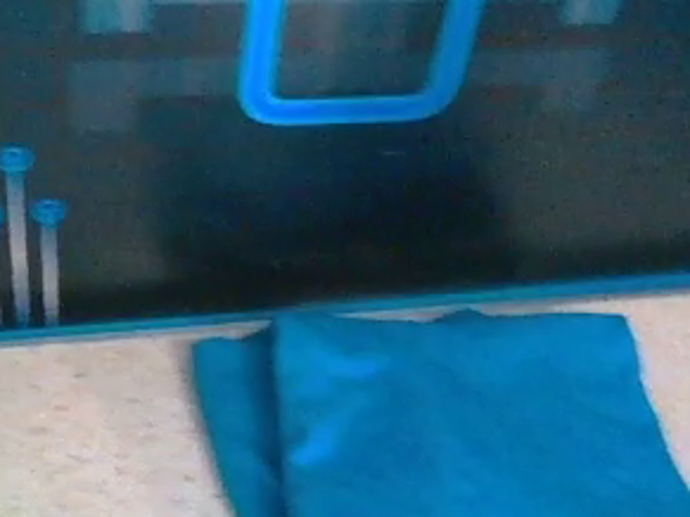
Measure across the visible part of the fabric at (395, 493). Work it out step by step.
Real size ≈ 25.3 cm
Edge pixels: (232, 505), (677, 473)
Size in pixels = sqrt((677 - 232)^2 + (505 - 473)^2) = 446 px
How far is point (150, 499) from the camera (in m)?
0.499
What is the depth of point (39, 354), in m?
0.570
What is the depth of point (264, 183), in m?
0.568
